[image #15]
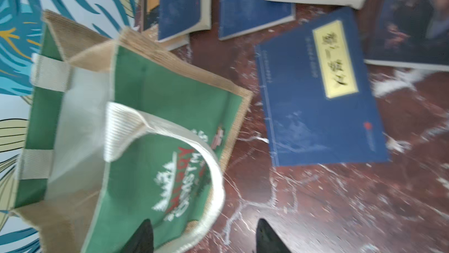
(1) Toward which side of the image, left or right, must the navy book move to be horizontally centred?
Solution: left
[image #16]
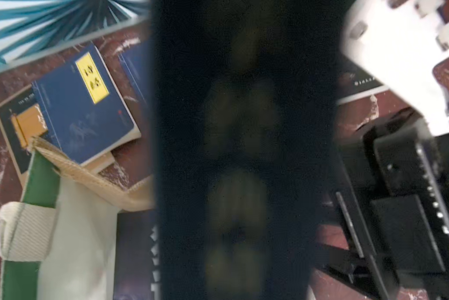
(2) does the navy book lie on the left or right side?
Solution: left
